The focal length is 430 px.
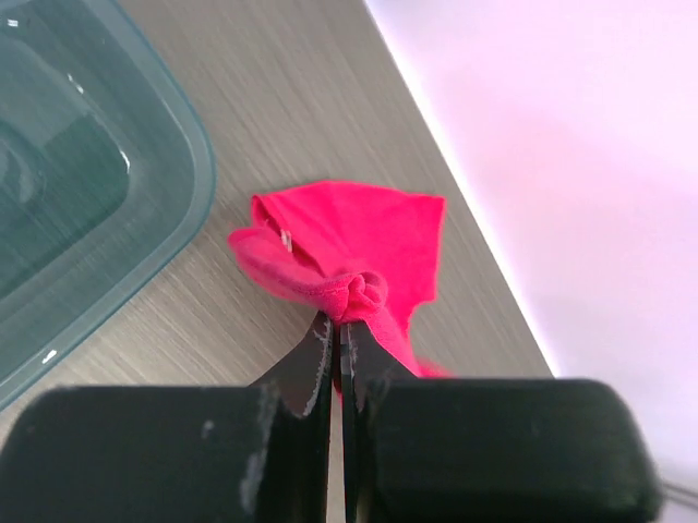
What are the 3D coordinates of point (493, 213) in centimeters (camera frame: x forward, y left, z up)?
(64.4, -21.6, 7.7)

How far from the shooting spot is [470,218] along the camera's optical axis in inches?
25.63

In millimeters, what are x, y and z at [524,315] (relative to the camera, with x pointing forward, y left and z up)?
(740, -301, -90)

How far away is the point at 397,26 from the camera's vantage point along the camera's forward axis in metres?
0.537

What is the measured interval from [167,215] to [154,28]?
0.172 m

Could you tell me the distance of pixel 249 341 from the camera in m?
0.425

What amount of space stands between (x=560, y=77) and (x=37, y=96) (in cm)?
49.2

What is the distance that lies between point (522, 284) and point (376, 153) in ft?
1.154

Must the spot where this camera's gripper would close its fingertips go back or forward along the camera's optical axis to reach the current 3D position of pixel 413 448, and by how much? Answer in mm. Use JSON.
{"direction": "back", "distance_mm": 116}

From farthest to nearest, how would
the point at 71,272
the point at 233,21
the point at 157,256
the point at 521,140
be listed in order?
the point at 521,140 > the point at 233,21 > the point at 71,272 > the point at 157,256

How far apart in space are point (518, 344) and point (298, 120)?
20.55 inches

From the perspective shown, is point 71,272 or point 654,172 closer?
point 71,272

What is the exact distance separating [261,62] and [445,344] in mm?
430

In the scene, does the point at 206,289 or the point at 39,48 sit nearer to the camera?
the point at 39,48

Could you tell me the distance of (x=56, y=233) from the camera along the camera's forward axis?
1.077 ft

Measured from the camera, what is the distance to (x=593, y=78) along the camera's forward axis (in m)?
0.442

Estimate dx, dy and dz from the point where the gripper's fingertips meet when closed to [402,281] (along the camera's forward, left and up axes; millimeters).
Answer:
(396, -70, -4)

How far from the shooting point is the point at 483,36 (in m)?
0.482

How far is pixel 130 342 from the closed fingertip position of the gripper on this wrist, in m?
0.282

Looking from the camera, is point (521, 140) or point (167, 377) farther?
point (521, 140)

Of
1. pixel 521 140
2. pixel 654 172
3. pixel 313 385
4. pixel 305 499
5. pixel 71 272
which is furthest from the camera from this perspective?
pixel 521 140

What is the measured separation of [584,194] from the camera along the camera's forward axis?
53.6 cm

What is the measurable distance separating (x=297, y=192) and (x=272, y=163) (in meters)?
0.039

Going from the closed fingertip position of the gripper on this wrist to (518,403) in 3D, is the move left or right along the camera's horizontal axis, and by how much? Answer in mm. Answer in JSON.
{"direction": "right", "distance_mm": 17}

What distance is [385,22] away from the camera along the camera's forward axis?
540 millimetres

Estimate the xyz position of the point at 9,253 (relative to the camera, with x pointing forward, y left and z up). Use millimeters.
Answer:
(310, 250, 8)

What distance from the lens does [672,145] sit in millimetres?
440
